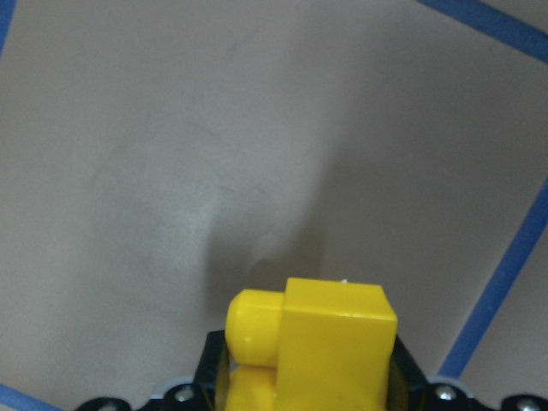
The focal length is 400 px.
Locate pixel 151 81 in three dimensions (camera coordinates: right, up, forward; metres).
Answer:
(-0.054, 0.055, 0.173)

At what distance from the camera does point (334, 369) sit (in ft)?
0.44

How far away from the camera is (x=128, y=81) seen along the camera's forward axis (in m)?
0.17

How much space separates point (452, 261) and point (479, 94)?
0.07 meters

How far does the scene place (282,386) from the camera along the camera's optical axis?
0.450ft

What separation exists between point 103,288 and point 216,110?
10.0 centimetres

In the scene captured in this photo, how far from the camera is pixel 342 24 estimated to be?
0.17 meters

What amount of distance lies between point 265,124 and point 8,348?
0.551 ft

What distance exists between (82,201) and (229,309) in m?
0.09

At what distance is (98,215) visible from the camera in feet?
0.60

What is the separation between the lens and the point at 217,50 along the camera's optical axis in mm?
170

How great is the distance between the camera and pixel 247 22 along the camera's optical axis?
16.8 centimetres

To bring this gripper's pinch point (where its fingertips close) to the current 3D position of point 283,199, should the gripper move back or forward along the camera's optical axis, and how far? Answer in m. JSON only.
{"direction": "forward", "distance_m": 0.020}

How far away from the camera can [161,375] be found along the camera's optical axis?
0.644 feet

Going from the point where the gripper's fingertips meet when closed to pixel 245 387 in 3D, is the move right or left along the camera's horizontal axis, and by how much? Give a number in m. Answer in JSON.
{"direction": "left", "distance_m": 0.024}

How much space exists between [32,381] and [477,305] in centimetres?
22.1

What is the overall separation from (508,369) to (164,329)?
167mm

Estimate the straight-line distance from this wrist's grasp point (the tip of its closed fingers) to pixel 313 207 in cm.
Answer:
6.1

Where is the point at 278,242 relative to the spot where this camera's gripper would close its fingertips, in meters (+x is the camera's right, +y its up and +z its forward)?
(-0.011, 0.041, 0.023)

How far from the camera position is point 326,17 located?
0.546 ft

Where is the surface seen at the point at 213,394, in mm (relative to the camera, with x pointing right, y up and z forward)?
(-19, -55, 118)

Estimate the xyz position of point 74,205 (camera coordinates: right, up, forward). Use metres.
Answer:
(-0.093, 0.001, 0.183)

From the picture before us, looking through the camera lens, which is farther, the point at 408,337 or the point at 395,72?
the point at 408,337
